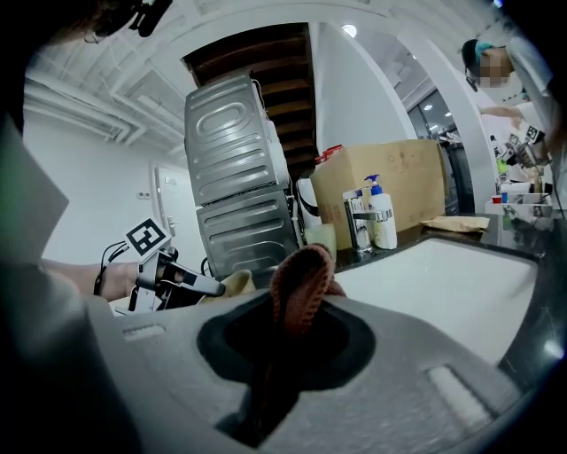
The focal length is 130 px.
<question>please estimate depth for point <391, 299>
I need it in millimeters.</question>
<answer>about 160 mm</answer>
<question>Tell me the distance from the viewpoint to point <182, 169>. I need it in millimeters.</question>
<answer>about 2287 mm</answer>
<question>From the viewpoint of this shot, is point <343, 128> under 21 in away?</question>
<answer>no</answer>
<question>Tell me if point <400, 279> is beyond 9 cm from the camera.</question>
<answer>yes</answer>
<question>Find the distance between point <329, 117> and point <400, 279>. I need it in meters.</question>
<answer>about 1.884 m</answer>
